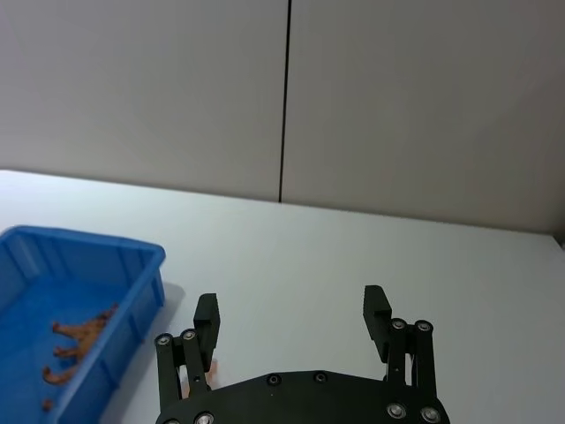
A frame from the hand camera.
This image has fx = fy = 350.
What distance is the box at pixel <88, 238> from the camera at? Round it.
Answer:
36 cm.
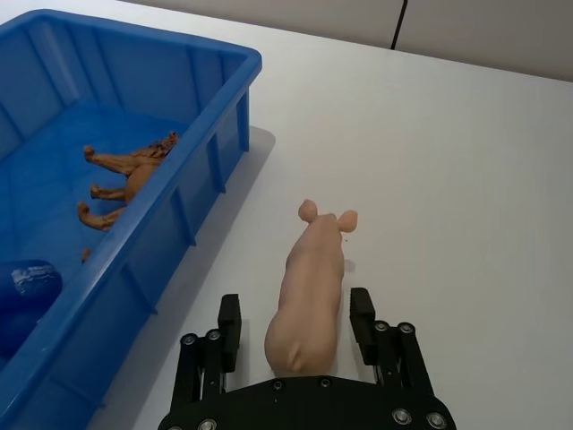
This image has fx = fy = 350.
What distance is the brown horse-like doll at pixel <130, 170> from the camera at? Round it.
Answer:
22 cm.
